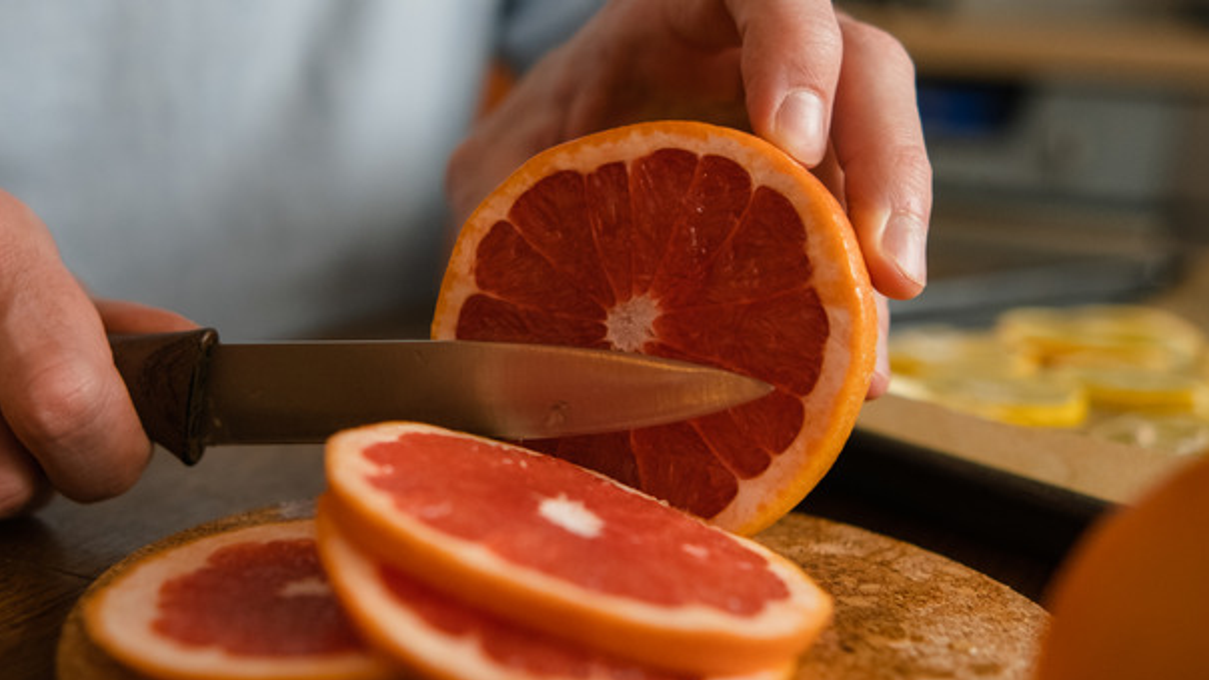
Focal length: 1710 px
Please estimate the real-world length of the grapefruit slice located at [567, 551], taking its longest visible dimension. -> Roughly 3.8in.
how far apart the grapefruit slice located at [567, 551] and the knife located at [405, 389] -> Roughly 3.4in.
